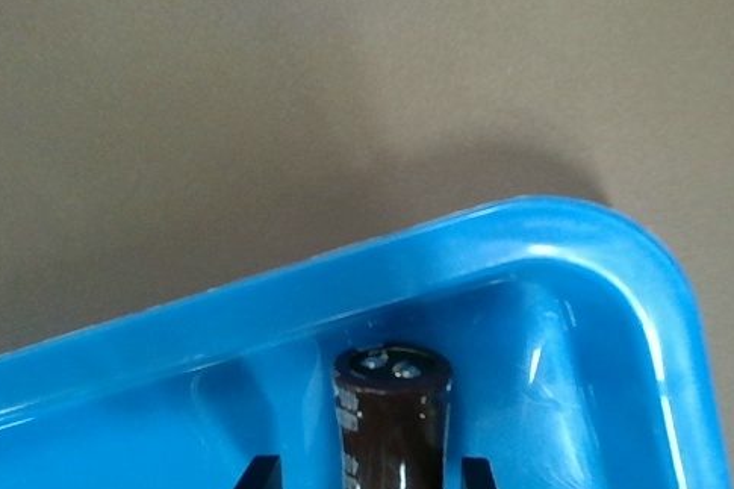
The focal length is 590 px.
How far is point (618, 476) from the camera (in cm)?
16.1
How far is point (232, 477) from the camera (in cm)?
17.1
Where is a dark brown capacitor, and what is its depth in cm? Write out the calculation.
Location: (392, 479)
Endpoints: (344, 476), (442, 476)
Apparent size = 442 - 344 = 98 px
True size ≈ 2.4 cm
Depth = focal length × true size / apparent size = 590 × 2.4 / 98 = 14.4 cm
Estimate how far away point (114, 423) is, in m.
0.17
